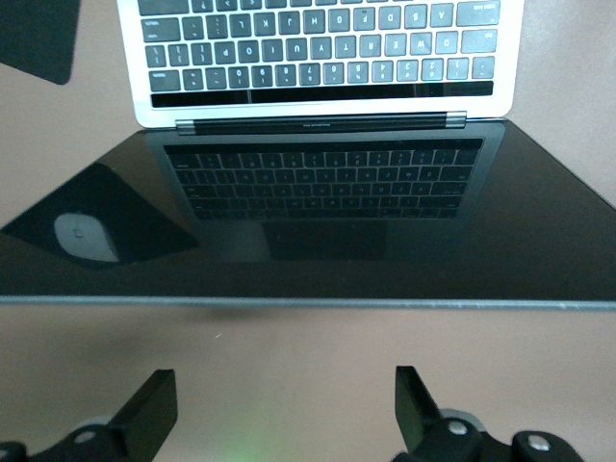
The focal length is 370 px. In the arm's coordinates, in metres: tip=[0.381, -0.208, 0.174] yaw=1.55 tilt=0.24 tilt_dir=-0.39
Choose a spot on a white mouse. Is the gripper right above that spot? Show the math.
White mouse: pixel (82, 235)
Where the gripper would land: (316, 243)
Error right in the image ≈ -0.097 m
Error up in the image ≈ 0.058 m
Image right, in the arm's axes = (cos(yaw), sin(yaw)) = (cos(1.55), sin(1.55)) = (0.021, 1.000)
Image up, in the arm's axes = (-sin(yaw), cos(yaw)) = (-1.000, 0.021)
Move = error right * image right + error up * image up = -0.097 * (0.021, 1.000) + 0.058 * (-1.000, 0.021) = (-0.060, -0.096) m
Target = tip + move = (0.381, -0.208) + (-0.060, -0.096) = (0.321, -0.304) m
Length of the move = sqrt((-0.060)^2 + (-0.096)^2) = 0.113 m
Lined up (within 0.02 m)? 0.113 >= 0.02, so no
